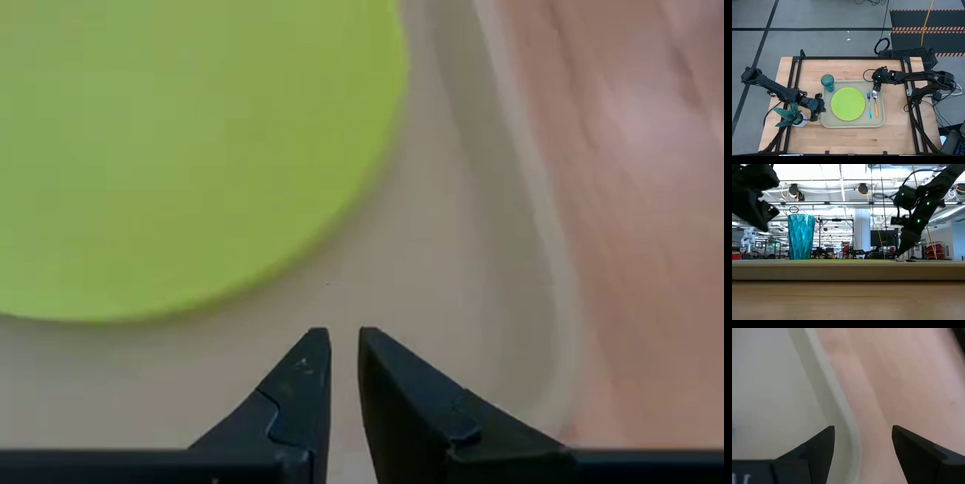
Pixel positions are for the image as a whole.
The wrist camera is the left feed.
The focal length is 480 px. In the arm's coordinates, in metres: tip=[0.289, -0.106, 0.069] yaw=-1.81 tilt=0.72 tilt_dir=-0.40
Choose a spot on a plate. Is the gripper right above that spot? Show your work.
Plate: pixel (119, 134)
Spot straight below the gripper: (298, 395)
Error right in the picture ≈ -0.080 m
Error up in the picture ≈ 0.108 m
Picture right, in the arm's axes = (cos(yaw), sin(yaw)) = (cos(-1.81), sin(-1.81)) = (-0.237, -0.972)
Picture up, in the arm's axes = (-sin(yaw), cos(yaw)) = (0.972, -0.237)
Move = error right × picture right + error up × picture up = -0.080 × (-0.237, -0.972) + 0.108 × (0.972, -0.237) = (0.124, 0.052) m
Goal = tip + move = (0.289, -0.106) + (0.124, 0.052) = (0.413, -0.054) m
Distance to move = √(0.124² + 0.052²) = 0.134 m
Lined up (within 0.02 m)? 0.134 ≥ 0.02, so no
